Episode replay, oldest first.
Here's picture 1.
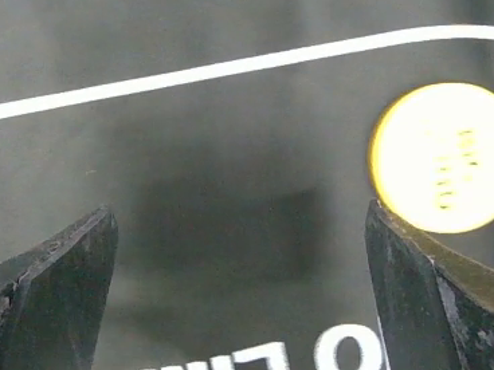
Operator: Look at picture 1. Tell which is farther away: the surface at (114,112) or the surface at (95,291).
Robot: surface at (114,112)
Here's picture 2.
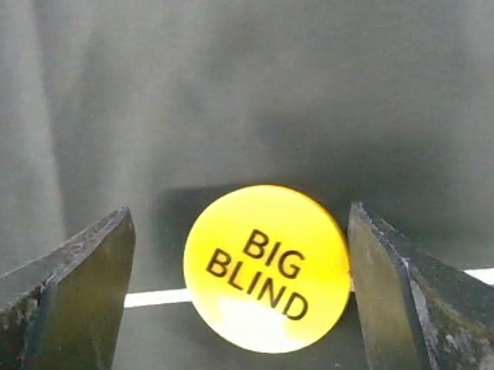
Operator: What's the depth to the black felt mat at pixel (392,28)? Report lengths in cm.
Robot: 14.3
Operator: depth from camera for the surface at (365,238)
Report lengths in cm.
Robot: 12.7
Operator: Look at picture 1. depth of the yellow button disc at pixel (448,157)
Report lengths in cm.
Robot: 17.6
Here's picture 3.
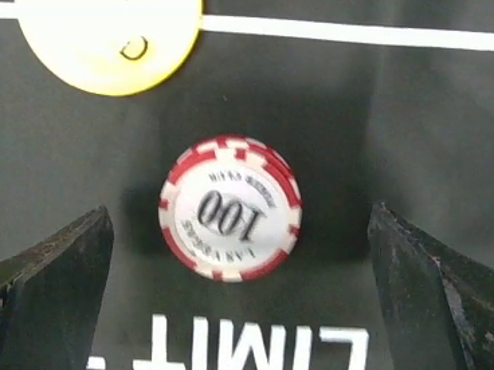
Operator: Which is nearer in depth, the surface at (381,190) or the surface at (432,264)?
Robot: surface at (432,264)
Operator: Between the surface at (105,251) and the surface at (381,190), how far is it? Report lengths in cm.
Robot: 8.1
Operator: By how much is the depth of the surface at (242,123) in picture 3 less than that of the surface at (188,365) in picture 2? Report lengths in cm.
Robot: 2.3
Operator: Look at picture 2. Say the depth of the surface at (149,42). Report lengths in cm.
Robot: 16.3
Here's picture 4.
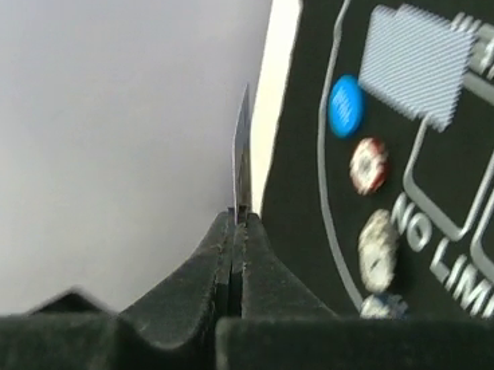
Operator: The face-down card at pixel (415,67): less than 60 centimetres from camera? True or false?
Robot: true
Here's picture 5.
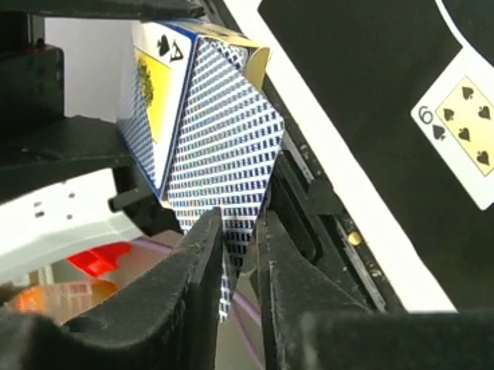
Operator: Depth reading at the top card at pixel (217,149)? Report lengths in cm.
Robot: 16.7
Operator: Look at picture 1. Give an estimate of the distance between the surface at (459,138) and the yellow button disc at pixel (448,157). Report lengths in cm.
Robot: 0.7
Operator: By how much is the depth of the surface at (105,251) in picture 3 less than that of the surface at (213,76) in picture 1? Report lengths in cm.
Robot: 2.3
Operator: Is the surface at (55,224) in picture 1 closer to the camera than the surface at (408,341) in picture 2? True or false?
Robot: false
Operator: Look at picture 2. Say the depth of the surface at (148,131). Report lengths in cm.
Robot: 16.7
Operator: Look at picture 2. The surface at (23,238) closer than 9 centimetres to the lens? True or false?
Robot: false
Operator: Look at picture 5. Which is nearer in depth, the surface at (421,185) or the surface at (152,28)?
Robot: surface at (152,28)
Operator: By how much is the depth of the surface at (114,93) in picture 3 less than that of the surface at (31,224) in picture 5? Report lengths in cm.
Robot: 28.1
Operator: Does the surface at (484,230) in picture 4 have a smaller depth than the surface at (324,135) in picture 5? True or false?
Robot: true
